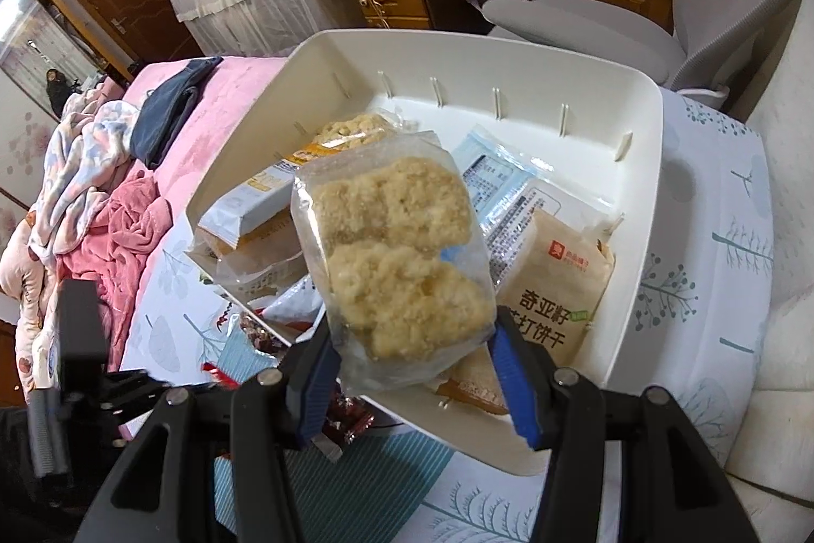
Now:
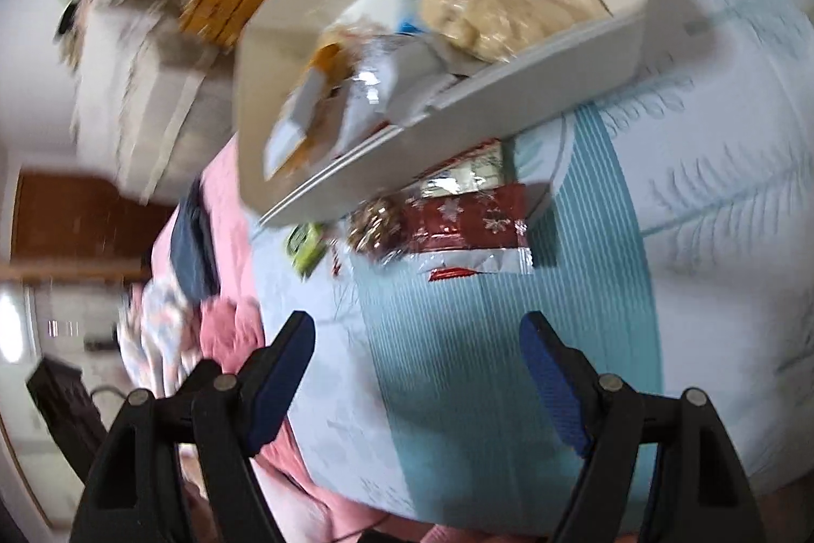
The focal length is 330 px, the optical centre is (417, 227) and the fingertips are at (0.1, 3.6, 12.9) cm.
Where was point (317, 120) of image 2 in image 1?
[264, 229]
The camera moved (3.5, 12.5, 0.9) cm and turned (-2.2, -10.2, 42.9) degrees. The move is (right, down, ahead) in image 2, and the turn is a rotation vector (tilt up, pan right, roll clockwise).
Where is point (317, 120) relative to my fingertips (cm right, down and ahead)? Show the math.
Same point in image 1: (264, 229)
Lens distortion: too large to triangulate
Estimated depth ≈ 22.6 cm
Right of the camera ≈ -7.4 cm
Down from the camera ≈ -7.9 cm
Offset = (right, down, depth) - fingertips = (-7.4, -7.9, 22.6) - (0.1, 3.6, 12.9) = (-7.5, -11.5, 9.7) cm
Would the fingertips close on that exact spot? no
